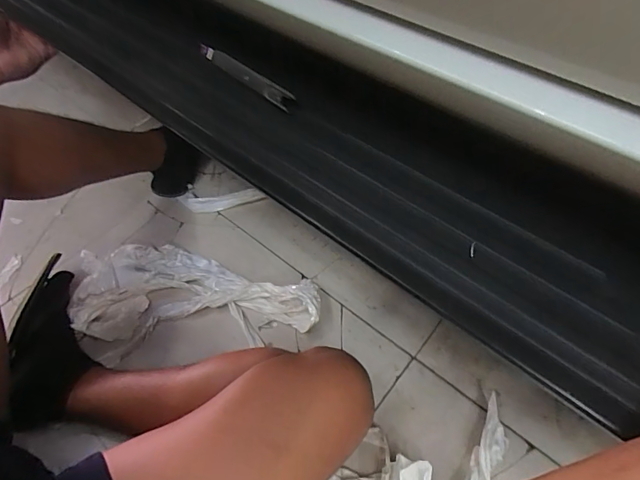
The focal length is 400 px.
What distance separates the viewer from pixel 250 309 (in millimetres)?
679

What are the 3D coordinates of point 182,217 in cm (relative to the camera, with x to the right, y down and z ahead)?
(-28.6, -4.7, 81.9)

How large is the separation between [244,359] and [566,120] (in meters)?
0.44

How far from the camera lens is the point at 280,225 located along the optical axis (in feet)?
2.63

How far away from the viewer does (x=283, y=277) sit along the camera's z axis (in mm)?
727

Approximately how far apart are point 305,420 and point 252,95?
13.56 inches

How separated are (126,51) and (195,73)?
10.7 centimetres

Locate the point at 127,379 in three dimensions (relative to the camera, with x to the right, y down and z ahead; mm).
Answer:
(-272, 196, 557)

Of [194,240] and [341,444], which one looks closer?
[341,444]

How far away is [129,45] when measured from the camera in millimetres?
467

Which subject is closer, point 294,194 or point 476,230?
point 476,230

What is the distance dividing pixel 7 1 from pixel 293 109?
0.47 metres

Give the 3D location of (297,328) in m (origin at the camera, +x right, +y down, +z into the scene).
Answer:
(-0.036, 0.141, 0.633)

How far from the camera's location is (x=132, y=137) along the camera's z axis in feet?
2.42

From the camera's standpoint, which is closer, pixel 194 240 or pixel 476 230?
pixel 476 230

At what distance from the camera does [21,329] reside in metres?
0.63

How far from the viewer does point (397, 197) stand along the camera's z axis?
31.2 cm

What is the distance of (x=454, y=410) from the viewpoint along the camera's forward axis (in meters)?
0.57

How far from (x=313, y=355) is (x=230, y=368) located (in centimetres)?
10.9

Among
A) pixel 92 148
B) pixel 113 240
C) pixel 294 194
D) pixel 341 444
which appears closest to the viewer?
pixel 294 194

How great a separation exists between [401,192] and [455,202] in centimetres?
4.2

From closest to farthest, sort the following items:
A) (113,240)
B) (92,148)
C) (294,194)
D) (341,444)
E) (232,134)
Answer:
(294,194)
(232,134)
(341,444)
(92,148)
(113,240)

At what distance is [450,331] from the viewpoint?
25.59 inches
